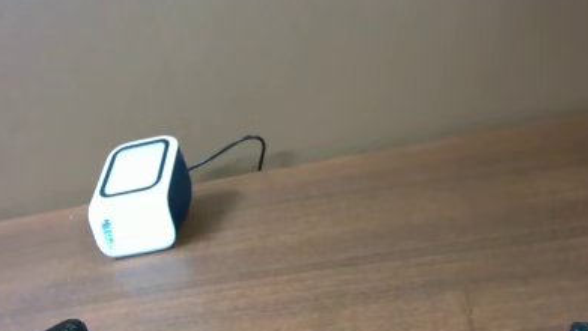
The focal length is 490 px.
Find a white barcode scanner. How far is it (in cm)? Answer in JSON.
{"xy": [143, 191], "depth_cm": 50.9}
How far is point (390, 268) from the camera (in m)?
0.41
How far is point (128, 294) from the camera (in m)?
0.46
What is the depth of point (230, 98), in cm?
63.0
